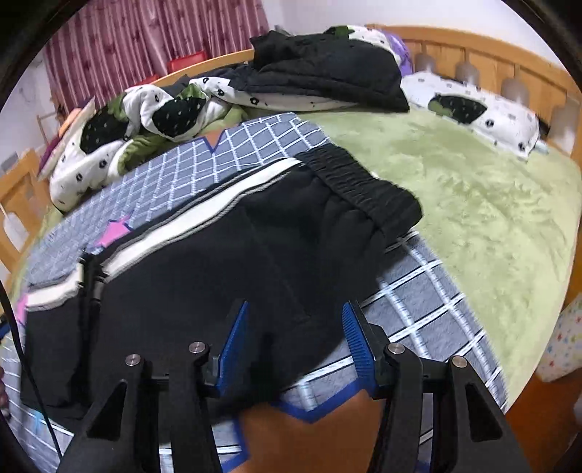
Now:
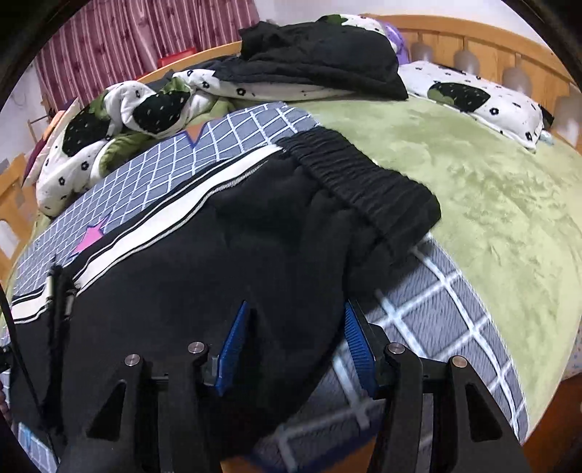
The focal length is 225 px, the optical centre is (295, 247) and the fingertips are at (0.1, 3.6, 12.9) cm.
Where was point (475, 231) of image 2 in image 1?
[456, 231]
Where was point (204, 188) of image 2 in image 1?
[234, 191]
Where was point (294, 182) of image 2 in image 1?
[311, 189]
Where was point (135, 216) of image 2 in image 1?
[164, 213]
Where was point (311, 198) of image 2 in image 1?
[325, 202]
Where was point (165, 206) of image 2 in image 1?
[195, 204]
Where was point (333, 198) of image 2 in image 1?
[342, 202]
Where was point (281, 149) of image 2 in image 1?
[300, 163]
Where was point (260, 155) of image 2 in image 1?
[282, 166]
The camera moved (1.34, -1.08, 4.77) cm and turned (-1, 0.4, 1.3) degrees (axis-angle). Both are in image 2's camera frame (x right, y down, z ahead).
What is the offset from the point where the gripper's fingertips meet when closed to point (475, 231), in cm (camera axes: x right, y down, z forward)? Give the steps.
Match in image 1: (456, 231)
Lens distortion: too large to triangulate
Depth by eye ≈ 14.9 cm
Right of the camera ≈ 15.7 cm
Down from the camera ≈ -1.4 cm
From the fingertips = (right, down, depth) − fingertips = (15.7, -1.4, 14.9) − (0.1, 3.6, 12.9) = (15.6, -5.0, 2.0) cm
Would closing now pinch that exact spot? no
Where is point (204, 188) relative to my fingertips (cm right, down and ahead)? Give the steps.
Match in image 1: (234, 191)
Lens distortion: too large to triangulate
Depth by eye ≈ 19.5 cm
Right of the camera ≈ -8.6 cm
Down from the camera ≈ -5.6 cm
From the fingertips = (right, down, depth) − fingertips = (-8.6, -5.6, 19.5) − (0.1, 3.6, 12.9) = (-8.7, -9.2, 6.6) cm
Would closing now pinch that exact spot? no
